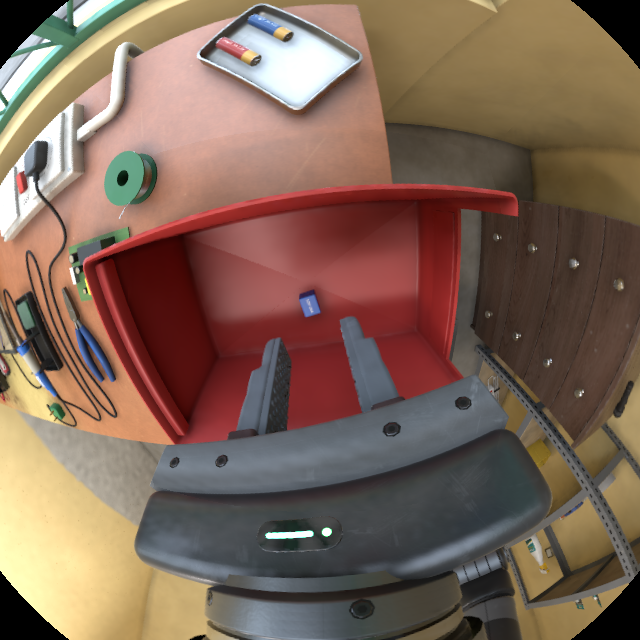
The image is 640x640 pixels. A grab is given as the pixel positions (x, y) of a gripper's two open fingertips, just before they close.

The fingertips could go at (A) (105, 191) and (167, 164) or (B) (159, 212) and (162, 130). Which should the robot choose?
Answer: A

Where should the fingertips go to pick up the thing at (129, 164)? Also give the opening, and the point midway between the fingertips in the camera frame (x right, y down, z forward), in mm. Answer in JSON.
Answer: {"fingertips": [[126, 215], [142, 143]], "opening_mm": 76, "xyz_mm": [-183, -138, 163]}

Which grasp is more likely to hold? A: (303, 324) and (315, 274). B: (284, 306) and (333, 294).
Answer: B

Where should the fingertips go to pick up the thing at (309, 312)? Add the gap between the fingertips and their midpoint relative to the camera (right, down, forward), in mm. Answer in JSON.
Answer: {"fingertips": [[290, 307], [328, 295]], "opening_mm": 38, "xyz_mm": [-10, -18, 230]}

